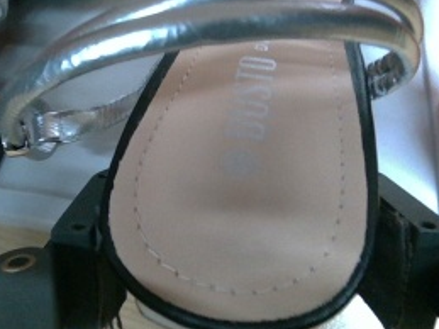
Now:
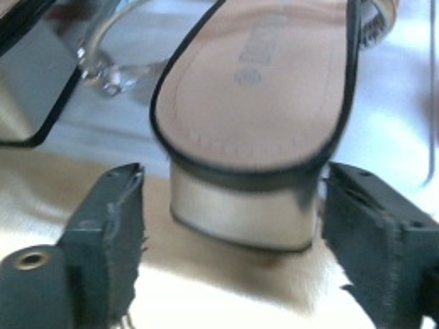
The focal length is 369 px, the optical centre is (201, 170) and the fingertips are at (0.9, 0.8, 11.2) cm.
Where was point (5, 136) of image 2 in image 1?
out of view
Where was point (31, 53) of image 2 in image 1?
out of view
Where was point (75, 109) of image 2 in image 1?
[8, 172]
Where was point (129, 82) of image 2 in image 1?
[72, 131]
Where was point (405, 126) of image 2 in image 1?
[405, 165]
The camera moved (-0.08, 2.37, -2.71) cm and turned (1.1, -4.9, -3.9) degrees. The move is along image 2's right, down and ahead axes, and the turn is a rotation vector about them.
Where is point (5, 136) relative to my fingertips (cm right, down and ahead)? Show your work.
Same point in image 1: out of view, so can't triangulate
Depth by eye ≈ 15.0 cm
Right of the camera = (x - centre x) · depth / focal length = (5 - 201) · 15.0 / 369 = -8.0 cm
Down from the camera = (y - centre y) · depth / focal length = (136 - 170) · 15.0 / 369 = -1.4 cm
Offset = (right, down, depth) - fingertips = (-8.0, -1.4, 15.0) - (0.9, 0.8, 11.2) = (-8.9, -2.2, 3.8) cm
Would the fingertips close on that exact spot? no
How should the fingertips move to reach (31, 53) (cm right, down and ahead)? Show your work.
Same point in image 1: out of view, so can't triangulate
Depth by eye ≈ 14.5 cm
Right of the camera = (x - centre x) · depth / focal length = (31 - 201) · 14.5 / 369 = -6.7 cm
Down from the camera = (y - centre y) · depth / focal length = (53 - 170) · 14.5 / 369 = -4.6 cm
Offset = (right, down, depth) - fingertips = (-6.7, -4.6, 14.5) - (0.9, 0.8, 11.2) = (-7.6, -5.4, 3.3) cm
Would the fingertips close on that exact spot? no
